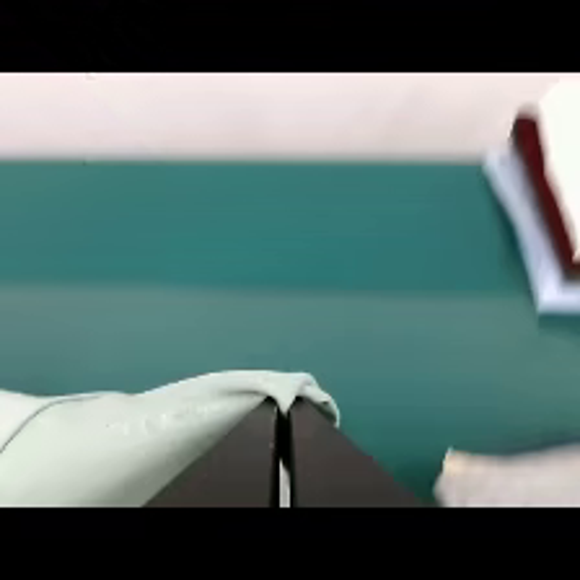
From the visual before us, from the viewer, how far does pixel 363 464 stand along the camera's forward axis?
0.121 meters

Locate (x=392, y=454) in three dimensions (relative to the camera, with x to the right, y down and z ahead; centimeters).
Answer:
(14.5, 13.6, 61.3)

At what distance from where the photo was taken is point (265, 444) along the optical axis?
0.132 m

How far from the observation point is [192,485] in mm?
111

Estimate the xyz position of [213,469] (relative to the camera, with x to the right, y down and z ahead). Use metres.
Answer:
(-0.008, 0.029, 0.118)

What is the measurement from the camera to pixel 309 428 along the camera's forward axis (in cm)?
14.3

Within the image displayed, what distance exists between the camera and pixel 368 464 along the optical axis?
0.397 feet

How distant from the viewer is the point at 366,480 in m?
0.114

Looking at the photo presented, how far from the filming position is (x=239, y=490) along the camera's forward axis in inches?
4.30

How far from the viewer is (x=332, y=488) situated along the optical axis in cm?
11.1

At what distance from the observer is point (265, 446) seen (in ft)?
0.426

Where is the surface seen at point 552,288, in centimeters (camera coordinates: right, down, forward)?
(34.7, -3.9, 68.6)
